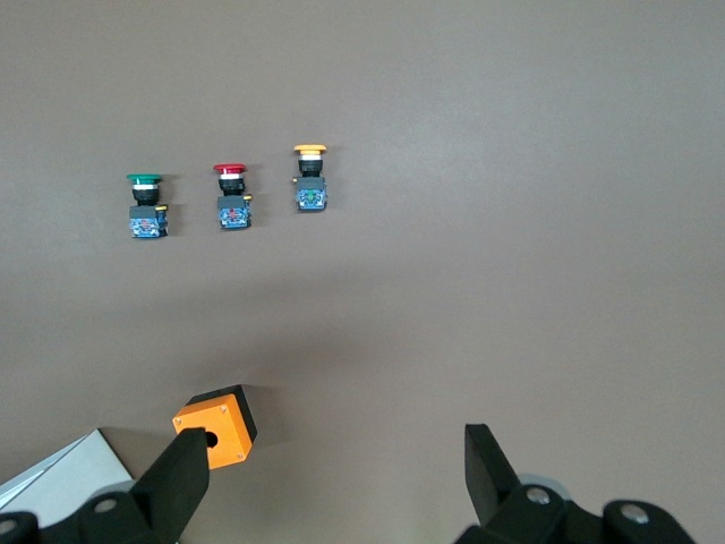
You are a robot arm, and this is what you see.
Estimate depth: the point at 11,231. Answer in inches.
22.0
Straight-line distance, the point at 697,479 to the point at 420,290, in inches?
19.1
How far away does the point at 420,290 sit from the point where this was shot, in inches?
22.6
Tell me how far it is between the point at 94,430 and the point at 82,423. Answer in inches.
0.8
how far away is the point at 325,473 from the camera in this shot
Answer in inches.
24.3
